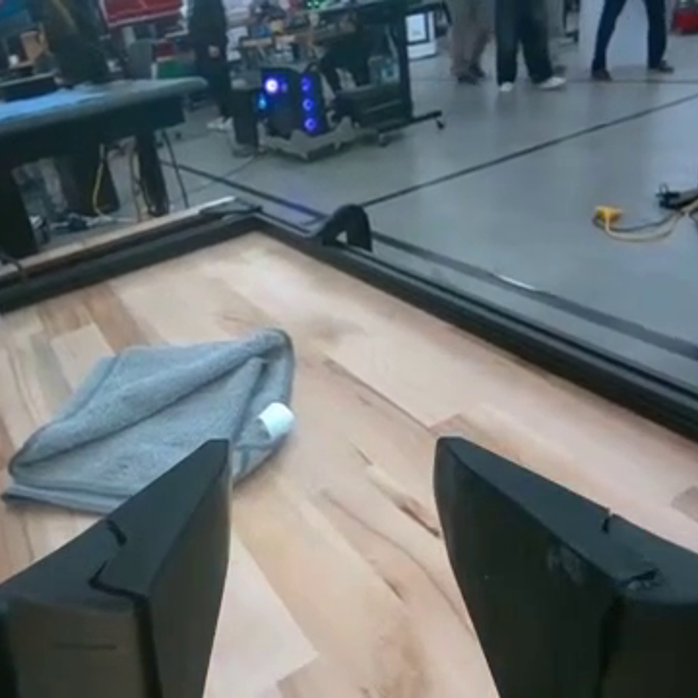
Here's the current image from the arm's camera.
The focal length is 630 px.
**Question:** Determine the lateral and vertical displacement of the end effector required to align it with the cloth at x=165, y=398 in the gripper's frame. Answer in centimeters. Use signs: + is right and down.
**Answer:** -8.3, 12.2

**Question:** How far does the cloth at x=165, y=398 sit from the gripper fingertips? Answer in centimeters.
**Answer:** 32.4

